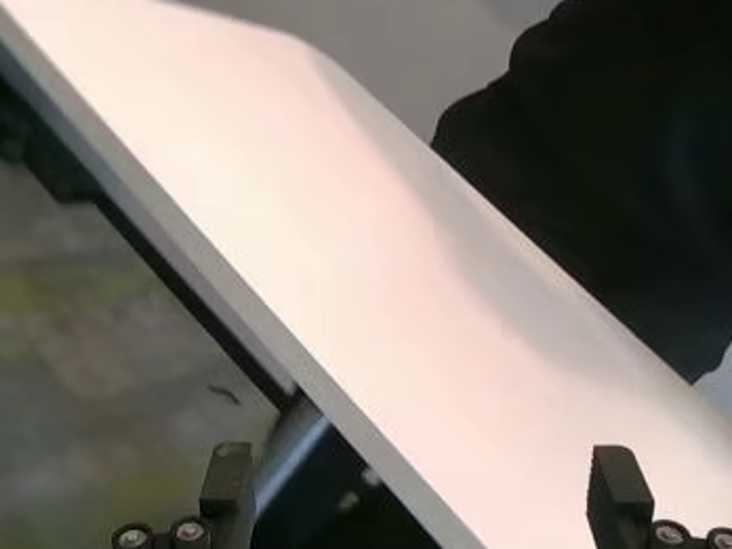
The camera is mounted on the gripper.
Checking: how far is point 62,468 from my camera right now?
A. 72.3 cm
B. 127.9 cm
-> B
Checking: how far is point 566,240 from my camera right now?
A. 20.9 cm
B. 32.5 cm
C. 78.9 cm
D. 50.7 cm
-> C
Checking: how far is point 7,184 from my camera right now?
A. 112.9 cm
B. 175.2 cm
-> B
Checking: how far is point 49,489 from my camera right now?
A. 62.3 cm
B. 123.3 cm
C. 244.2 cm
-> B
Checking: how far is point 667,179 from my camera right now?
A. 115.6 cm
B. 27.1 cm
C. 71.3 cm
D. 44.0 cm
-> C
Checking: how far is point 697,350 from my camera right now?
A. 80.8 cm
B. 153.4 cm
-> A
